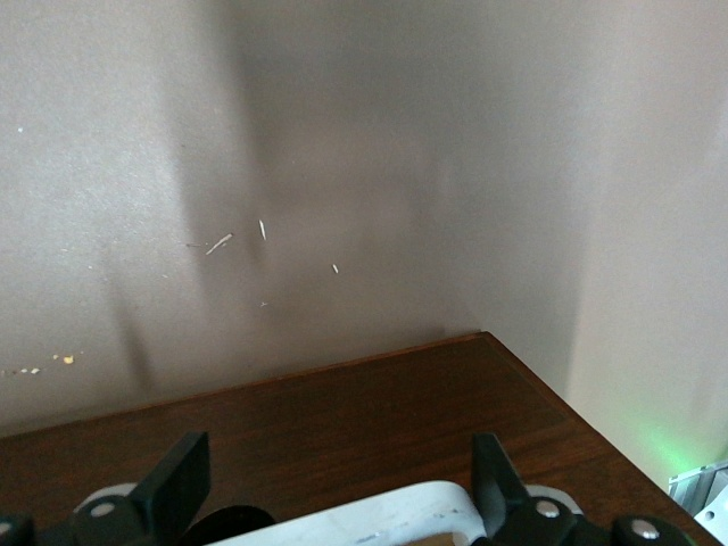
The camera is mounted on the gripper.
Give me the depth of the point at 406,188.
252 mm
is the point at 317,261 closer than 500 mm to the camera
yes
100 mm: is the point at 406,243 farther than that from the camera?
yes
